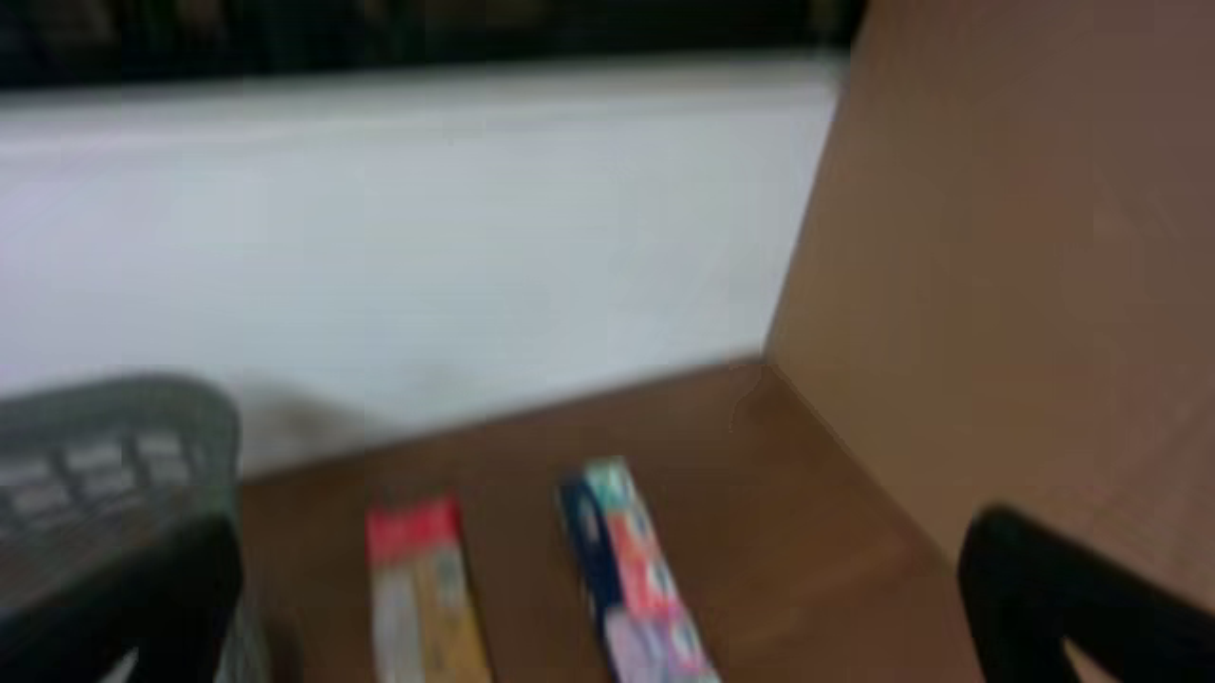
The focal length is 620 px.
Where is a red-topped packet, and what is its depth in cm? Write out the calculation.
Location: (422, 590)
Endpoints: (371, 607), (468, 588)
Size in pixels = sqrt((468 - 371)^2 + (607 - 588)^2) = 99 px
Physical size ≈ 8.2 cm
Depth = focal length * physical size / size in pixels = 620 * 8.2 / 99 = 51.4 cm
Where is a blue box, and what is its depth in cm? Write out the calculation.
Location: (627, 570)
Endpoints: (592, 599), (669, 566)
Size in pixels = sqrt((669 - 592)^2 + (599 - 566)^2) = 84 px
Physical size ≈ 7.3 cm
Depth = focal length * physical size / size in pixels = 620 * 7.3 / 84 = 53.9 cm
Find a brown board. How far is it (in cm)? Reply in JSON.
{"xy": [1024, 266], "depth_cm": 50.2}
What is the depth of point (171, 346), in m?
0.54
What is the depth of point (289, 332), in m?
0.58
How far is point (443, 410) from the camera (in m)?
0.72
